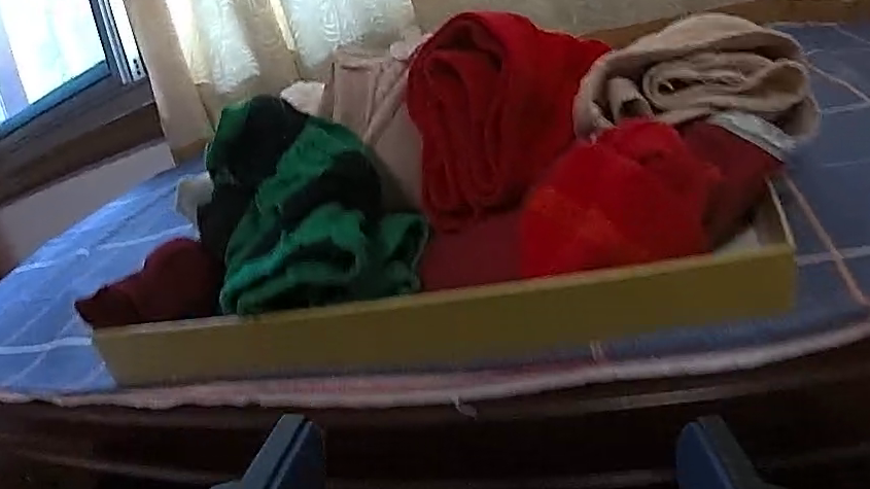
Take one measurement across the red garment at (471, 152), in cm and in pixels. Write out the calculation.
Real span ≈ 9.8 cm
Edges: (441, 230), (524, 17)
Span in pixels = √((524 − 441)² + (230 − 17)²) = 229 px
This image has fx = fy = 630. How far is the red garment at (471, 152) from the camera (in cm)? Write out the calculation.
Distance = focal length × real span ÷ span in pixels = 630 × 9.8 ÷ 229 = 27.0 cm
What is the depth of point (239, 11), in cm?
73.9
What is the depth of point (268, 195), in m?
0.27
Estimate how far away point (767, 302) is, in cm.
18.5
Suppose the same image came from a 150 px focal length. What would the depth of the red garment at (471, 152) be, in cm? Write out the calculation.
Distance = focal length × real span ÷ span in pixels = 150 × 9.8 ÷ 229 = 6.4 cm
